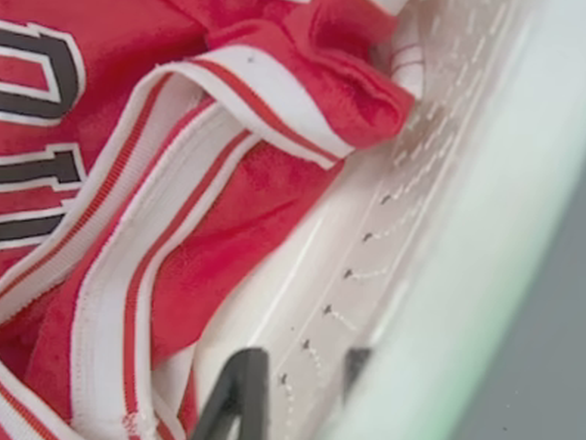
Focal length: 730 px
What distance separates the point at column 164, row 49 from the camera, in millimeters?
209 millimeters

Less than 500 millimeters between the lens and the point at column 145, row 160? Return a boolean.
True

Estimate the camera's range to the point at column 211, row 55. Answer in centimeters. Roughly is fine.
20 centimeters

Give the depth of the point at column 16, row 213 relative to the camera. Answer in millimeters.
205 millimeters

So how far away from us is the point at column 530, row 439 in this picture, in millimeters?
230 millimeters

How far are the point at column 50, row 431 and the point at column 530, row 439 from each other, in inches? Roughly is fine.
6 inches

